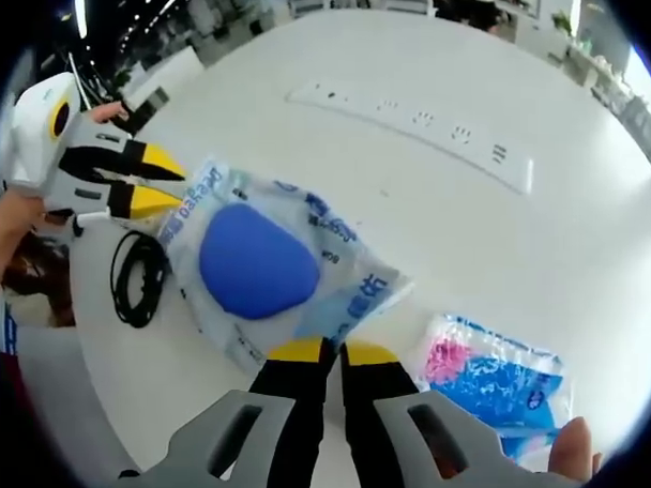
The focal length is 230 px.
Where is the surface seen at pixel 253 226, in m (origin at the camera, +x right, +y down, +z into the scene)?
(-0.056, -0.014, 0.169)

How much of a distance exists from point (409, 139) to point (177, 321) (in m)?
0.270

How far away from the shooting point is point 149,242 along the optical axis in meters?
0.192

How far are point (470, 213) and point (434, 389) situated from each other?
0.127 meters

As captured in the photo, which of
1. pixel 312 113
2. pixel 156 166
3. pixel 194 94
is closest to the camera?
pixel 156 166

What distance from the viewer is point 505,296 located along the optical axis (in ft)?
0.389

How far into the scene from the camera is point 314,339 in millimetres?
103

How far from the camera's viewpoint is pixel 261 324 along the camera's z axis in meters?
0.142

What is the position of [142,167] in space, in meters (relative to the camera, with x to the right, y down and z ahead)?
(-0.154, -0.063, 0.137)

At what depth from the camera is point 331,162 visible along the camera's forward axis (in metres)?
0.190

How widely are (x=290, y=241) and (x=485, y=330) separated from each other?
149 mm

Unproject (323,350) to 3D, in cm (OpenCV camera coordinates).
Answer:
(-0.1, 4.8, 9.5)

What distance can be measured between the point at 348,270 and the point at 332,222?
3.5 centimetres

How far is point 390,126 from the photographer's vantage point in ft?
0.632

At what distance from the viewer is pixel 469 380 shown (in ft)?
0.335

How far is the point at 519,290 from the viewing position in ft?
0.382

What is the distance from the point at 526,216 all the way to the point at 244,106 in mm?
358

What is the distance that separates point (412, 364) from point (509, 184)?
0.167 metres

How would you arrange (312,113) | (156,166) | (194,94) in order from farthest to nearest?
1. (194,94)
2. (312,113)
3. (156,166)

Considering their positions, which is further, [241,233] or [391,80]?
[391,80]

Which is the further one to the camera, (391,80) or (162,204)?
(391,80)

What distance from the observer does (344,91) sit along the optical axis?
0.754 ft

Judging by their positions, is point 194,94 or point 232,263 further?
point 194,94
